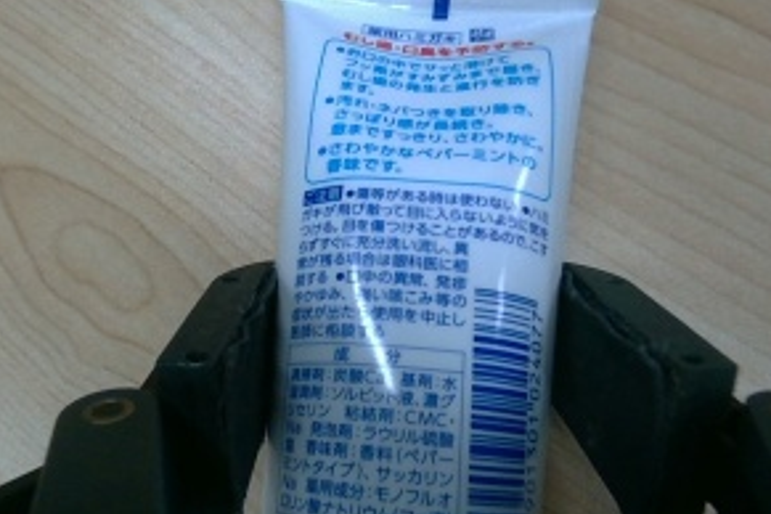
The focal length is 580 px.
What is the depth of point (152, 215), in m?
0.12
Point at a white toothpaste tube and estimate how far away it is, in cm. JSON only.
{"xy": [438, 62], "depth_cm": 8.9}
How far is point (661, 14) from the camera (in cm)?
11.6
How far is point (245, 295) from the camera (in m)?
0.08
